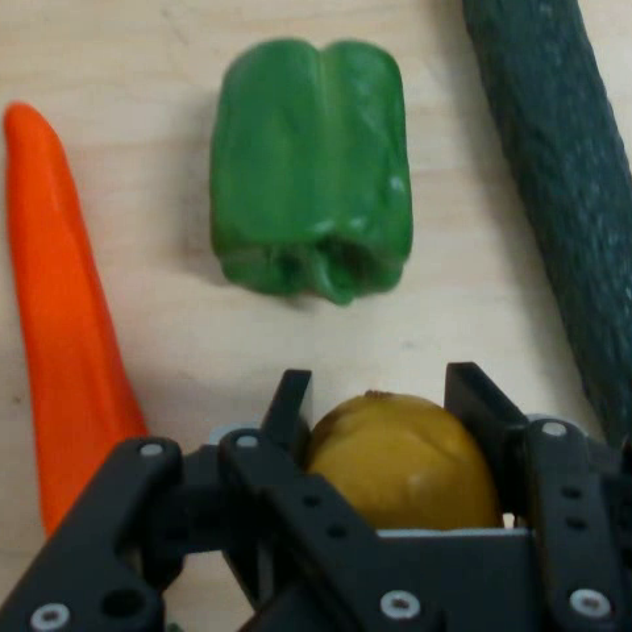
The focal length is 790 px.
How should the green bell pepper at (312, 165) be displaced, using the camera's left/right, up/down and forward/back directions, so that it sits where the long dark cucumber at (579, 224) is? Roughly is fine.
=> right by 9 centimetres, down by 2 centimetres, forward by 2 centimetres
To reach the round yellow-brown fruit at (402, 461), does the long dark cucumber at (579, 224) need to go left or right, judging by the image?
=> left
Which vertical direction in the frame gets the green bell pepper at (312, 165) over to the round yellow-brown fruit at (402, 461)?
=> down
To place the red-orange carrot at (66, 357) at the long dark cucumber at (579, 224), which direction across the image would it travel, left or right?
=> right
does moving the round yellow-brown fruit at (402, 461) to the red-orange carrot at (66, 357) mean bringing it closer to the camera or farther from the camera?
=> farther
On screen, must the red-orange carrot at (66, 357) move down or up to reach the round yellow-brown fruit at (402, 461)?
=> down
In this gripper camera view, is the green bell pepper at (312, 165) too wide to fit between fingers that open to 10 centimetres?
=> no
